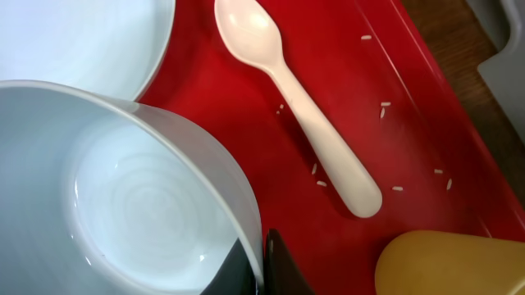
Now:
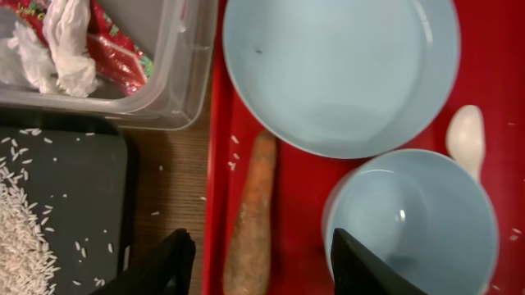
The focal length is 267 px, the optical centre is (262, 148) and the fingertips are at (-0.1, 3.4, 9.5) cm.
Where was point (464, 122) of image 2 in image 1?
[224, 0]
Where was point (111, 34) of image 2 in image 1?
out of view
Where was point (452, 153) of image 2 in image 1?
[229, 48]
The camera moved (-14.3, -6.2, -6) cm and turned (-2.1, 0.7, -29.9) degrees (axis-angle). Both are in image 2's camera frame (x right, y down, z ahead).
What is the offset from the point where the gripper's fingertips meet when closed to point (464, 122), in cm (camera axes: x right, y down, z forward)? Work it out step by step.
Match in image 1: (224, 0)
Lens distortion: small
Without the rotation = (224, 0) rotated by (2.1, -0.7, 29.9) degrees = (303, -13)
Parallax in x = 303 - 464 = -161 px
Pixels from centre = 303 - 262 = 41 px
Depth = (focal length * move right - pixels from centre * move ahead) / parallax = (267 * (-14.3) - 41 * (-6)) / (-161) = (-3818.1 - (-246)) / (-161) = -3572.1 / (-161) = 22.2 cm
Right of the camera: about 17.0 cm
Down from the camera: about -2.2 cm
Offset = (right, down, depth) - fingertips = (17.0, -2.2, 22.2) - (-0.1, 3.4, 9.5) = (17.1, -5.6, 12.7) cm
Between the fingers? no
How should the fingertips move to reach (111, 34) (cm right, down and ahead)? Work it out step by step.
Match in image 1: out of view, so can't triangulate
Estimated depth: about 18.8 cm
Right of the camera: about -10.8 cm
Down from the camera: about -8.1 cm
Offset = (right, down, depth) - fingertips = (-10.8, -8.1, 18.8) - (-0.1, 3.4, 9.5) = (-10.7, -11.5, 9.3) cm
Between the fingers? no
